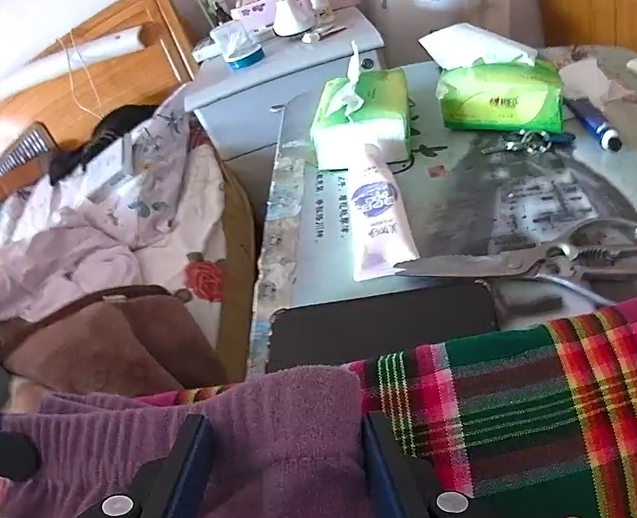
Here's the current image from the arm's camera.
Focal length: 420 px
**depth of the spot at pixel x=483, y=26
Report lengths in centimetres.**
91.9

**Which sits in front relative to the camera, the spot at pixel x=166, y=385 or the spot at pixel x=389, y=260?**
spot at pixel x=389, y=260

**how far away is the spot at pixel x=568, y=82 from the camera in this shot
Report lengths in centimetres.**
41.9

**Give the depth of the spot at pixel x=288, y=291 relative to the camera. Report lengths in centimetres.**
34.4

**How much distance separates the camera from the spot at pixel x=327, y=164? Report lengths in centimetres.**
43.7

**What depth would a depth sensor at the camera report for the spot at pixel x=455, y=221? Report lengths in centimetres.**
34.0

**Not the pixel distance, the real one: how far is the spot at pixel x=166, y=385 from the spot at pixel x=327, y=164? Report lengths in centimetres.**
34.4

